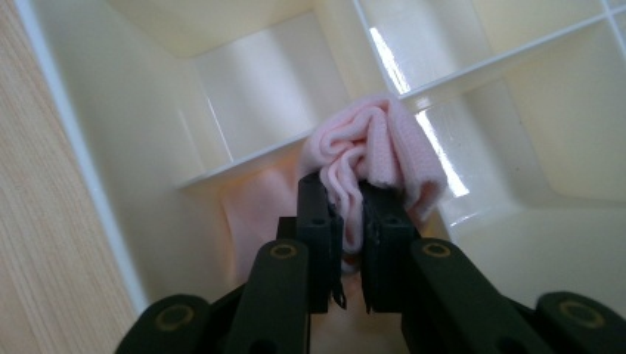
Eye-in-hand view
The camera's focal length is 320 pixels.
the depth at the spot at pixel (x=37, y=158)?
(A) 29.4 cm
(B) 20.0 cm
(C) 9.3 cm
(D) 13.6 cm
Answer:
(D) 13.6 cm
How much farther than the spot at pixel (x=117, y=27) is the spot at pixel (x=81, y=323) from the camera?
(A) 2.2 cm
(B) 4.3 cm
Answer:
(B) 4.3 cm
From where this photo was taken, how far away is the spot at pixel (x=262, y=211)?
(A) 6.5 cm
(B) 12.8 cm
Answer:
(B) 12.8 cm
